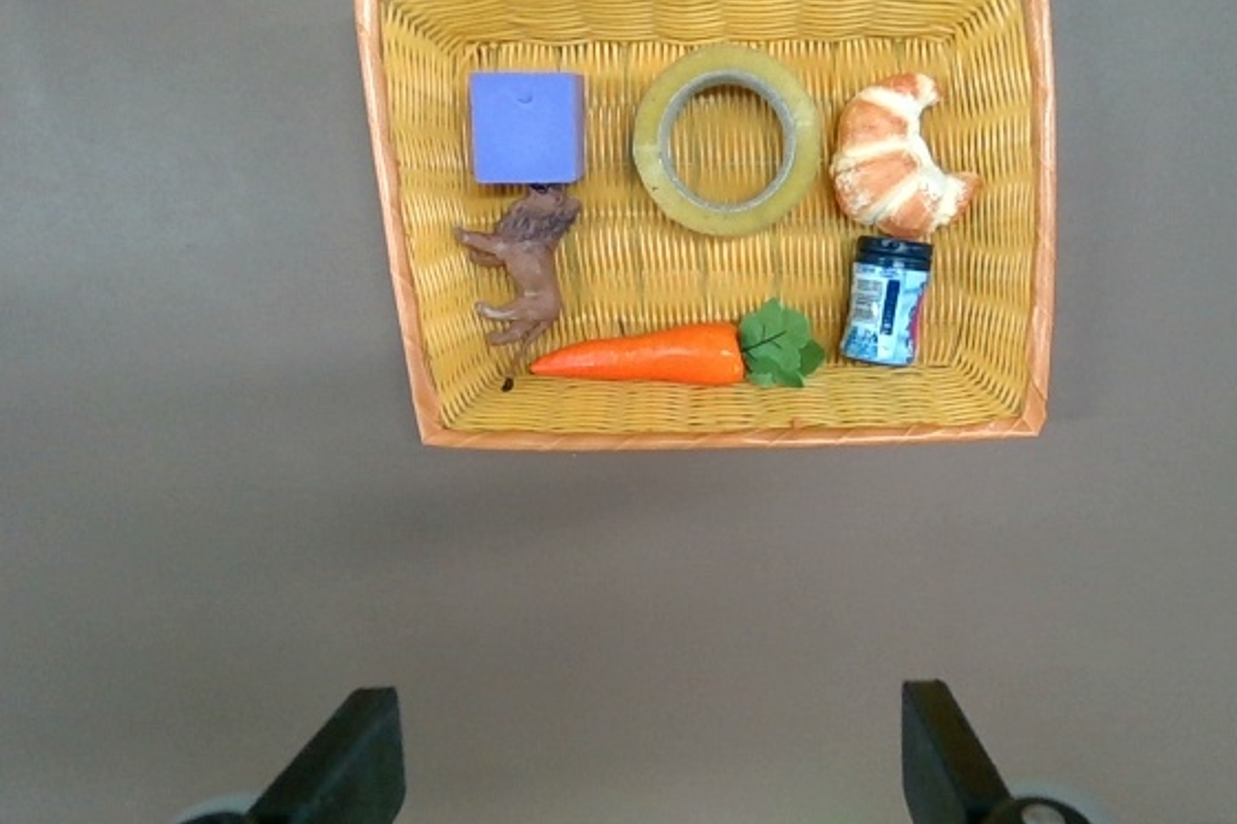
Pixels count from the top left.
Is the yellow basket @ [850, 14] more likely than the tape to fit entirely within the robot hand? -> No
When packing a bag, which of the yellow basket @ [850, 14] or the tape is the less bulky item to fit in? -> The tape
